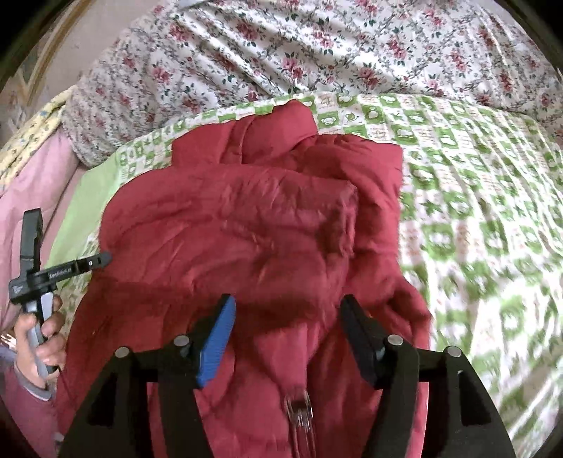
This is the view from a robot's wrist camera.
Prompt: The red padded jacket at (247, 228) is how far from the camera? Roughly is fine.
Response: ~18 cm

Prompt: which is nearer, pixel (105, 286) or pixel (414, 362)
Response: Pixel (414, 362)

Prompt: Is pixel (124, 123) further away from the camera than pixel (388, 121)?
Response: Yep

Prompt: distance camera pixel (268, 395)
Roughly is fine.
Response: ~13 cm

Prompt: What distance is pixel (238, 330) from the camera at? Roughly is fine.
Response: ~17 cm

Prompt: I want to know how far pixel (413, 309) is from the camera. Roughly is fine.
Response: ~13 cm

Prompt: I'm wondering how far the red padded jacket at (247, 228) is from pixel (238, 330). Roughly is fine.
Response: ~9 cm

